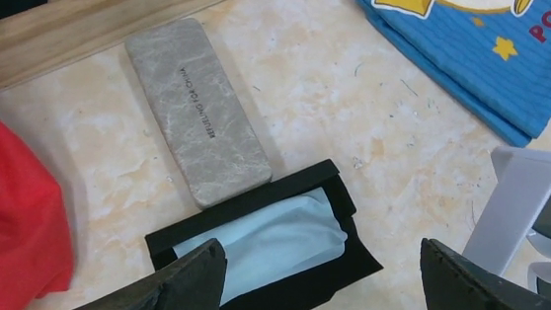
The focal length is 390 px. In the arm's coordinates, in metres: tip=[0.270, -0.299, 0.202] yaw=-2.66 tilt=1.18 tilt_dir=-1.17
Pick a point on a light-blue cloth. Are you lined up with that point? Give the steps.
Light-blue cloth: pixel (288, 238)
Going straight down, the gripper lands at: (288, 286)
Error right in the picture ≈ -0.001 m
Error up in the picture ≈ 0.039 m
Picture right, in the arm's axes = (cos(yaw), sin(yaw)) = (cos(-2.66), sin(-2.66)) = (-0.886, -0.463)
Picture up, in the arm's axes = (-sin(yaw), cos(yaw)) = (0.463, -0.886)
Move = error right × picture right + error up × picture up = -0.001 × (-0.886, -0.463) + 0.039 × (0.463, -0.886) = (0.019, -0.034) m
New position = tip + move = (0.270, -0.299) + (0.019, -0.034) = (0.289, -0.333) m
Length of the move = √(0.019² + (-0.034)²) = 0.039 m
Lined up (within 0.02 m)? 0.039 ≥ 0.02, so no
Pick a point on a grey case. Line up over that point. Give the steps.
Grey case: pixel (215, 149)
Going straight down, the gripper lands at: (288, 286)
Error right in the picture ≈ -0.062 m
Error up in the picture ≈ 0.104 m
Picture right, in the arm's axes = (cos(yaw), sin(yaw)) = (cos(-2.66), sin(-2.66)) = (-0.886, -0.463)
Picture up, in the arm's axes = (-sin(yaw), cos(yaw)) = (0.463, -0.886)
Move = error right × picture right + error up × picture up = -0.062 × (-0.886, -0.463) + 0.104 × (0.463, -0.886) = (0.103, -0.063) m
New position = tip + move = (0.270, -0.299) + (0.103, -0.063) = (0.373, -0.362) m
Length of the move = √(0.103² + (-0.063)²) = 0.121 m
Already lined up (within 0.02 m)? 0.121 ≥ 0.02, so no
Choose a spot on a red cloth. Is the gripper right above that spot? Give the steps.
Red cloth: pixel (36, 248)
Going straight down, the gripper lands at: (288, 286)
Error right in the picture ≈ -0.179 m
Error up in the picture ≈ 0.021 m
Picture right, in the arm's axes = (cos(yaw), sin(yaw)) = (cos(-2.66), sin(-2.66)) = (-0.886, -0.463)
Picture up, in the arm's axes = (-sin(yaw), cos(yaw)) = (0.463, -0.886)
Move = error right × picture right + error up × picture up = -0.179 × (-0.886, -0.463) + 0.021 × (0.463, -0.886) = (0.168, 0.064) m
New position = tip + move = (0.270, -0.299) + (0.168, 0.064) = (0.438, -0.235) m
Length of the move = √(0.168² + 0.064²) = 0.180 m
Lined up (within 0.02 m)? 0.180 ≥ 0.02, so no
